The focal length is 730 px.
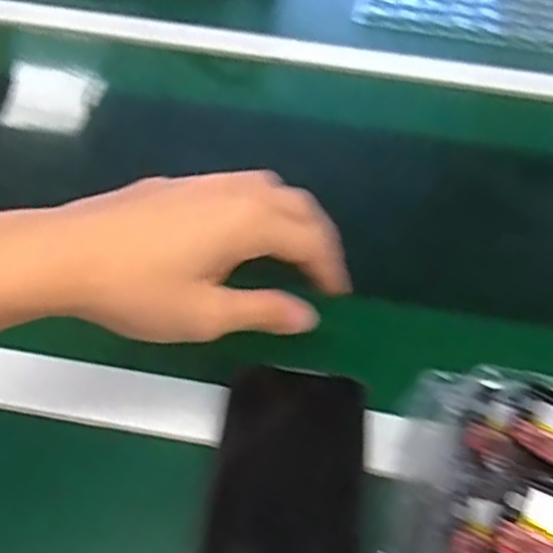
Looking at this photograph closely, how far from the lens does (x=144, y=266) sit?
12.30 inches

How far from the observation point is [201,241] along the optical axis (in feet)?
1.055

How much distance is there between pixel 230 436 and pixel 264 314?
0.223 feet

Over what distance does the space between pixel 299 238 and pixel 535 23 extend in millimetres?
566

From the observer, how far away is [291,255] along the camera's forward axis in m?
0.369

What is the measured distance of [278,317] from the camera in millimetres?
381

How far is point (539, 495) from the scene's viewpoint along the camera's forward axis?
29.6cm

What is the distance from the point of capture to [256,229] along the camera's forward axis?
13.66 inches

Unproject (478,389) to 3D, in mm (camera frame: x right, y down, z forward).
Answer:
(97, 54, 352)

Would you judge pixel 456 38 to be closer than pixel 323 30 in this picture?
Yes

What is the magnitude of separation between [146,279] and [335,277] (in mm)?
118

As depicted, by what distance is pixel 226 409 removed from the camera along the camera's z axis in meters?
0.392

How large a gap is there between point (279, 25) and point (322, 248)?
1.982ft

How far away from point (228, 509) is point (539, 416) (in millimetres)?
151

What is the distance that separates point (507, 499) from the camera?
29.7cm

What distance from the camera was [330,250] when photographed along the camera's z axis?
404 mm

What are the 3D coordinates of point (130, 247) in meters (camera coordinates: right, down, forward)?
(-0.061, -0.012, 0.307)

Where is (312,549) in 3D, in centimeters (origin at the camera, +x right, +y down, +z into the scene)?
(1.7, 12.8, 33.5)

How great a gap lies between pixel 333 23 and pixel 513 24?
0.720 feet
